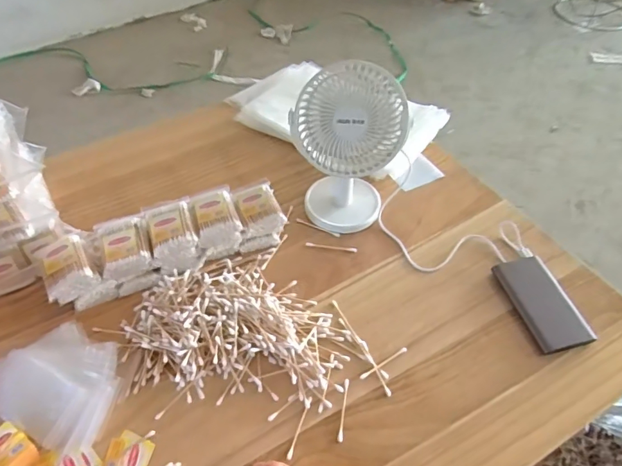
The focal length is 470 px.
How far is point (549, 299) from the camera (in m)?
0.591
